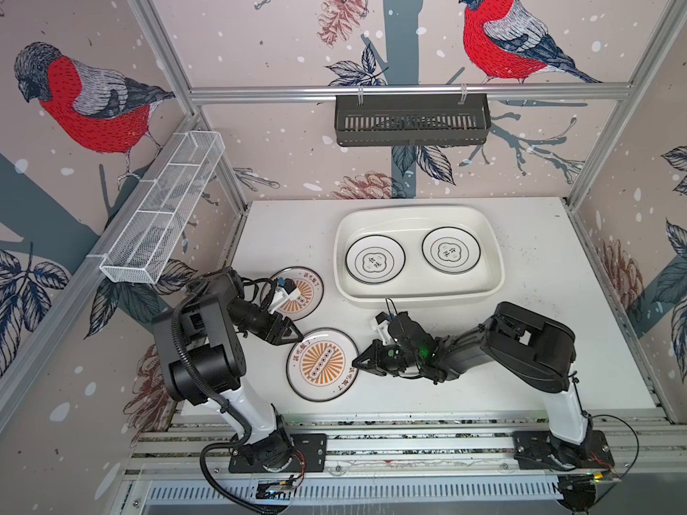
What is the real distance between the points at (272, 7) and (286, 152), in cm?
40.9
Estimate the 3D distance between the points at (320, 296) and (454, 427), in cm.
47.2
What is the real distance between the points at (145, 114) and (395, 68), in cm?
62.2
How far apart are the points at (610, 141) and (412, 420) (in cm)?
97.0
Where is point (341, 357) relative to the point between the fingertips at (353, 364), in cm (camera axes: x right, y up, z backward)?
-3.2, 1.2, -1.5
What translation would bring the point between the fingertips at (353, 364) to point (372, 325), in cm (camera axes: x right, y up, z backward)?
4.6, 9.3, -1.8
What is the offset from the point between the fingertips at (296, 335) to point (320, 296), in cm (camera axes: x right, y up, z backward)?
3.9, 7.7, -11.3
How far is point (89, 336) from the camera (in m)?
0.657
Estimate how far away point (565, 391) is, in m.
0.518
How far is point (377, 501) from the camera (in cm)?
69.5
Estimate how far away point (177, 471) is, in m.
0.737
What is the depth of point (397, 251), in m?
1.072
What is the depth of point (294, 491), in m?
0.710
